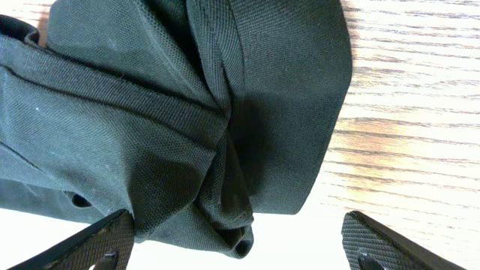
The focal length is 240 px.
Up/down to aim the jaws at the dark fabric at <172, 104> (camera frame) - up
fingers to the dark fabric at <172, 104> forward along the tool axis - 1.0 inches
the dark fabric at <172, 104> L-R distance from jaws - 1.1 inches left
